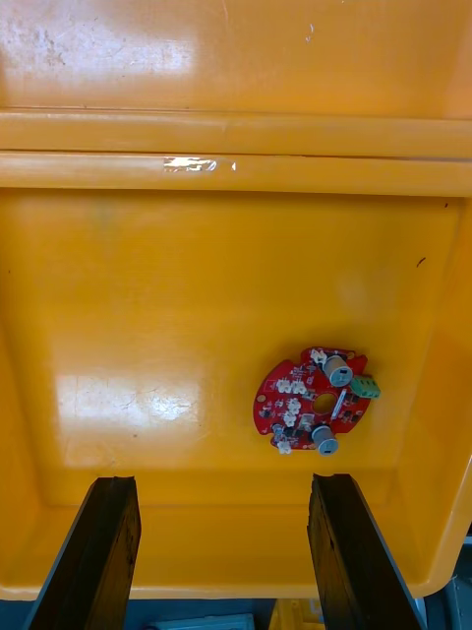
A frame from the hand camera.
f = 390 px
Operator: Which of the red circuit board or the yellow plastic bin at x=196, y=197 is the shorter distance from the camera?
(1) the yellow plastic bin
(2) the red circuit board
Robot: 1
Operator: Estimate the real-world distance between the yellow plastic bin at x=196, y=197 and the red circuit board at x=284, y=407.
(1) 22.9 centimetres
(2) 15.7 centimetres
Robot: 2
